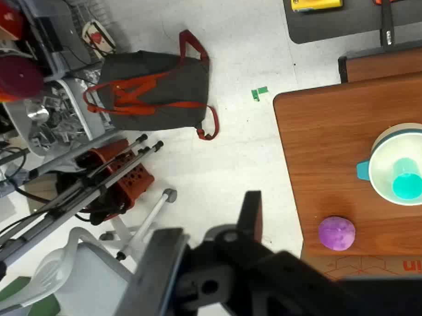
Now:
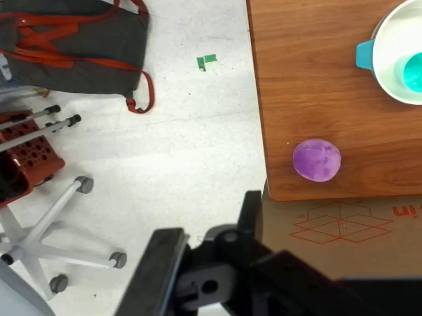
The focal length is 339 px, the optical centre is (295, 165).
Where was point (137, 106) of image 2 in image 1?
[206, 133]
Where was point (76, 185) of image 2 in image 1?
[165, 197]
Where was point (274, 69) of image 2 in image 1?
[300, 168]
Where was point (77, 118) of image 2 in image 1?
[160, 144]
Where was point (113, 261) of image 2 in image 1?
hidden
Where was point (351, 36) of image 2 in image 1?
[356, 146]
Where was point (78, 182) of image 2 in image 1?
[166, 195]
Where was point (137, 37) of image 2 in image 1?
[201, 79]
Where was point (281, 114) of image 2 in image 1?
[308, 197]
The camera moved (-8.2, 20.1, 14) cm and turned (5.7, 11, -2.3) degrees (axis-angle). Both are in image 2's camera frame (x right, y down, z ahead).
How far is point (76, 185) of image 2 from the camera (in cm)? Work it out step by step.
Match in image 1: (165, 197)
Lens distortion: small
Corrected for the turn = (165, 197) rotated by (-5.7, -11, 2.3) degrees = (79, 229)
Parallax in y = 229 - 185 = 44 px
Pixels from centre = 229 - 165 = 64 px
Depth = (focal length * move down - pixels from centre * move ahead) / parallax = (339 * 20.1 - 64 * 14) / 44 = (6813.9 - 896) / 44 = 5917.9 / 44 = 134.5 cm
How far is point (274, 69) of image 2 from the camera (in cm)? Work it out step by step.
Match in image 1: (300, 168)
Lens distortion: small
Corrected for the turn = (300, 168) rotated by (-5.7, -11, 2.3) degrees = (233, 201)
Parallax in y = 201 - 69 = 132 px
Pixels from centre = 201 - 165 = 36 px
Depth = (focal length * move down - pixels from centre * move ahead) / parallax = (339 * 20.1 - 36 * 14) / 132 = (6813.9 - 504) / 132 = 6309.9 / 132 = 47.8 cm
